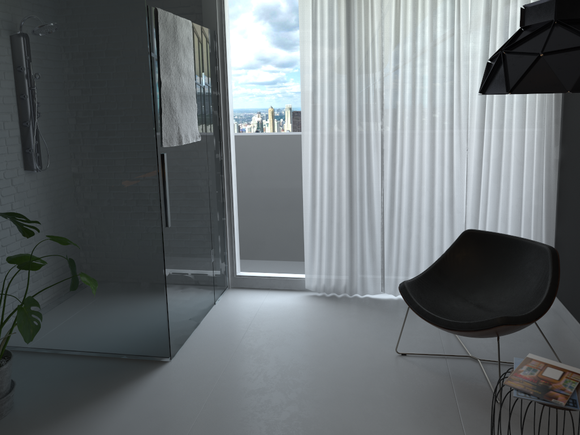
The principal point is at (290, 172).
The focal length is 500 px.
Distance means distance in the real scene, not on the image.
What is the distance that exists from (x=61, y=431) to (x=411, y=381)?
182cm

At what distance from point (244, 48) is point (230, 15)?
0.28 metres

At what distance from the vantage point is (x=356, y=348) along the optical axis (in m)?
3.16

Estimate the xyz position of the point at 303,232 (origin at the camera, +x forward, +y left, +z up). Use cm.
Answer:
(410, -11, -49)

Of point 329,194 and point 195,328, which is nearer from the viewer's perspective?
point 195,328

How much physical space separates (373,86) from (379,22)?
0.46 meters

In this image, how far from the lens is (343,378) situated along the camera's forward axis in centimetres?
282

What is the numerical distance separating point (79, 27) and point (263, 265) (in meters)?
2.32

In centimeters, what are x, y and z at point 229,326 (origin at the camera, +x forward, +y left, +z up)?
(351, 43, -108)

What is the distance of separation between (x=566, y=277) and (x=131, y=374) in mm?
2893

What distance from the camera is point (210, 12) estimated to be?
12.7ft

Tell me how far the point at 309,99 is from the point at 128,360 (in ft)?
7.22

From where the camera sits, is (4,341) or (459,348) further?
(459,348)

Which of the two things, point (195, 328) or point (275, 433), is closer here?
point (275, 433)

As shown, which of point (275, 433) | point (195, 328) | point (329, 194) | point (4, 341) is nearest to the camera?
point (275, 433)

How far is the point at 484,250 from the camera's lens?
321 centimetres

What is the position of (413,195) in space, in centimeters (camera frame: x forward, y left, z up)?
(376, -93, -17)

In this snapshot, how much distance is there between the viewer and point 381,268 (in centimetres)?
390

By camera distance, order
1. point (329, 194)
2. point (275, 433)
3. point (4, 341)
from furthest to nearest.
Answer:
point (329, 194) > point (4, 341) > point (275, 433)

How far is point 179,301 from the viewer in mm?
3186

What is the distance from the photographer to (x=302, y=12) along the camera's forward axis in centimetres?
371

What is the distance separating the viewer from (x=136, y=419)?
251 cm

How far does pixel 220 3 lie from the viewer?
12.7 ft
